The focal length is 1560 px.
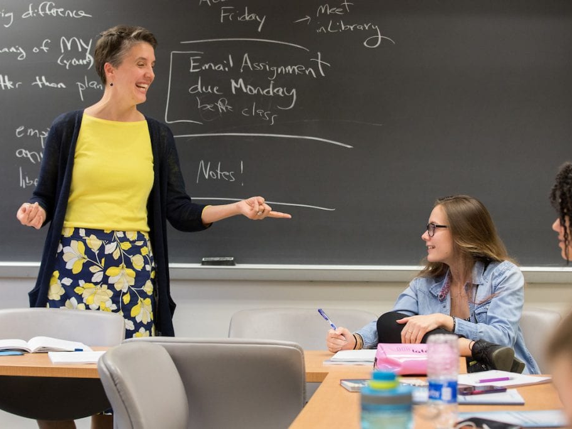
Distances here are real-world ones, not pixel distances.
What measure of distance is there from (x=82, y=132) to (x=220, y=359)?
2.49m

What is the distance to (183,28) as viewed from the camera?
8063mm

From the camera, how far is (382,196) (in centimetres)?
786

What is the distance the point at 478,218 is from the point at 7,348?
196 cm

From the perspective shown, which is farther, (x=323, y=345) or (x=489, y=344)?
(x=323, y=345)

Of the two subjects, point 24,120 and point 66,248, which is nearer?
point 66,248

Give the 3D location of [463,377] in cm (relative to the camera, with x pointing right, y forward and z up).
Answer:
(49, 430, -45)

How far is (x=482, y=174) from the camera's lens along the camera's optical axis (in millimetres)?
7812

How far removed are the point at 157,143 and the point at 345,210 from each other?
1365mm

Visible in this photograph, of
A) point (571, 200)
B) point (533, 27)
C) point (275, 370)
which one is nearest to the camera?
point (275, 370)

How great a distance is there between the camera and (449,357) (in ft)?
10.8

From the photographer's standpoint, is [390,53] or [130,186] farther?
[390,53]

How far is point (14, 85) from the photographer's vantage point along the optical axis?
8254mm

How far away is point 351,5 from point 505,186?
3.94 ft

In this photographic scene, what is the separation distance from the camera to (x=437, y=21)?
786 centimetres

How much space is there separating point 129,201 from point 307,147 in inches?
59.7

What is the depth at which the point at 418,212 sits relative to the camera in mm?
7834

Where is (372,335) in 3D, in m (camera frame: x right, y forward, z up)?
(0.34, 6.16, -0.48)

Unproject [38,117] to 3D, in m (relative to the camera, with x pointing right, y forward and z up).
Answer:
(-1.30, 8.21, 0.51)

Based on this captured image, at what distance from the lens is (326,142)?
26.0 ft

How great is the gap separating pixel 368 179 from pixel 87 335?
6.74 feet

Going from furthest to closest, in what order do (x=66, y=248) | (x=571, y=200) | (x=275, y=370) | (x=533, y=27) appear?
(x=533, y=27) > (x=66, y=248) > (x=571, y=200) > (x=275, y=370)

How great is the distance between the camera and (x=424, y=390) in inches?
153
